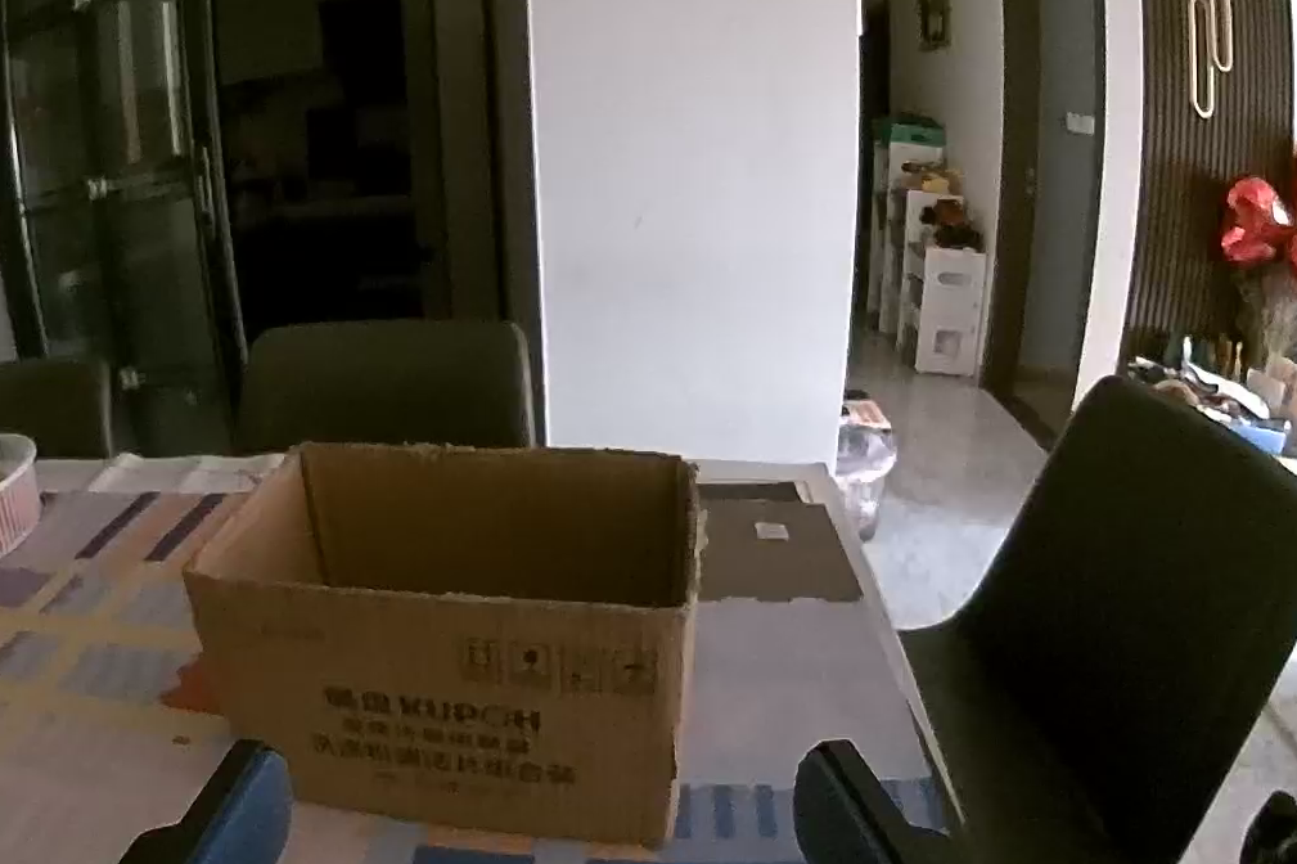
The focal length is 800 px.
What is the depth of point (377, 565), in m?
0.494
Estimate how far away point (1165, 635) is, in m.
0.541
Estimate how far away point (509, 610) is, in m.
0.315
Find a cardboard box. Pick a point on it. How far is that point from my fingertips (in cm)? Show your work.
Where the fingertips would meet: at (548, 748), depth ≈ 12.9 cm
Cardboard box: at (463, 639), depth ≈ 32.6 cm
Ahead = object depth - fingertip depth = 32.6 - 12.9 = 19.7 cm
Right of the fingertips ≈ -3.4 cm
Down from the fingertips ≈ 0.9 cm
Total distance = √(ahead² + right² + down²) = √(19.7² + (-3.4)² + 0.9²) = 20.0 cm
